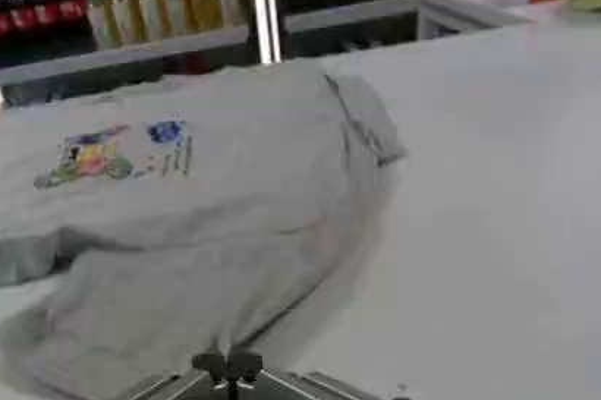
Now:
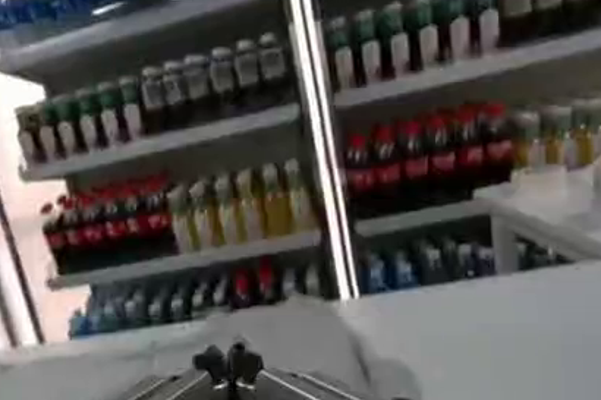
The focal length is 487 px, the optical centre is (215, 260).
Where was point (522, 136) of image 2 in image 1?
out of view
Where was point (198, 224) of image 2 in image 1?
[117, 14]
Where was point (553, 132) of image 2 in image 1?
out of view
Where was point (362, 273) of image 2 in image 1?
hidden
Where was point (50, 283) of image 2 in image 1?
out of view
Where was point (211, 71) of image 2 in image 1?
out of view
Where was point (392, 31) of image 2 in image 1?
out of view
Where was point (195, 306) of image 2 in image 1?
hidden
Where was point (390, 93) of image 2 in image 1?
out of view
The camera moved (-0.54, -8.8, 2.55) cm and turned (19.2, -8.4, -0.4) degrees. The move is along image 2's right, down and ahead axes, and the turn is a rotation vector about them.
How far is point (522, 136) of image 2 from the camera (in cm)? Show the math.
Same point in image 1: out of view, so can't triangulate
Depth by eye ~ 124.5 cm
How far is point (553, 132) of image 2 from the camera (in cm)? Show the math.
Same point in image 1: out of view, so can't triangulate
Depth by eye ~ 123.1 cm
